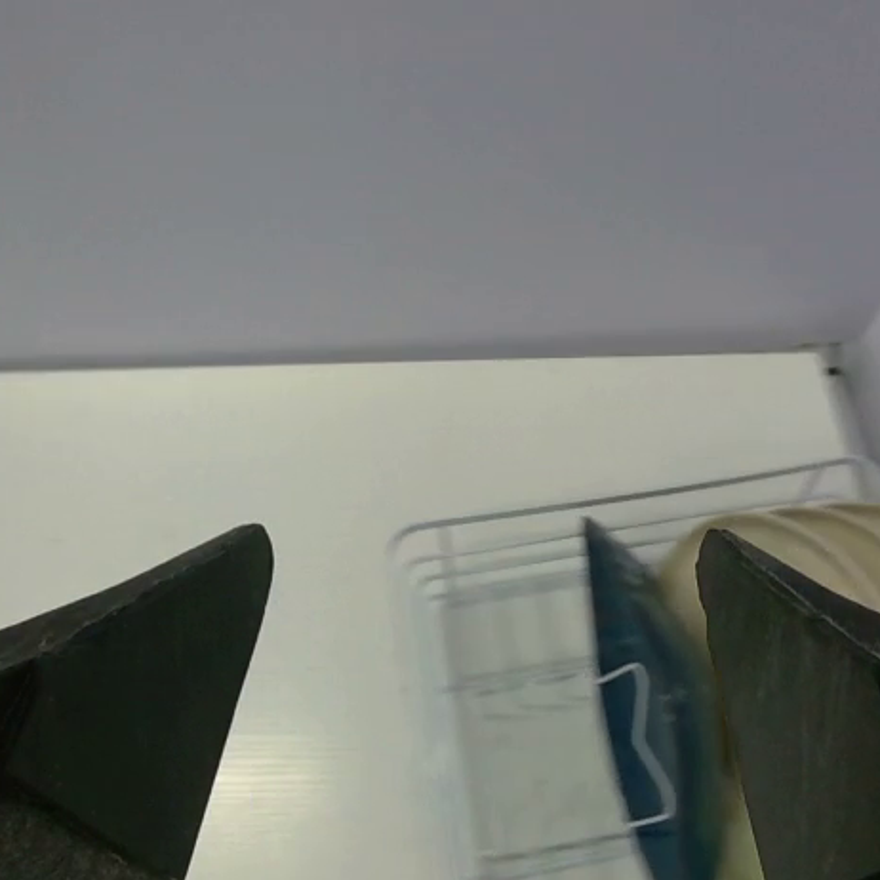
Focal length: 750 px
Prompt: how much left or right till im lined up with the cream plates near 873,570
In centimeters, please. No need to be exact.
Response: right: 19 centimeters

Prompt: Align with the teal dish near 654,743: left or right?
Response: right

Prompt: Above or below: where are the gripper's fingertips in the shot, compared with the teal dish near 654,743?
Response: above

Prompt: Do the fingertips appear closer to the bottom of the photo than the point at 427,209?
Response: yes

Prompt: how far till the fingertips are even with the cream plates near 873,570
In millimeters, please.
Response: 114 millimeters

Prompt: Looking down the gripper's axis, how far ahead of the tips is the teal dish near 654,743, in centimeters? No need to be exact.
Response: 6 centimeters

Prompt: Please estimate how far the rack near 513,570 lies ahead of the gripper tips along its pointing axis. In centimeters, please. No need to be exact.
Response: 20 centimeters

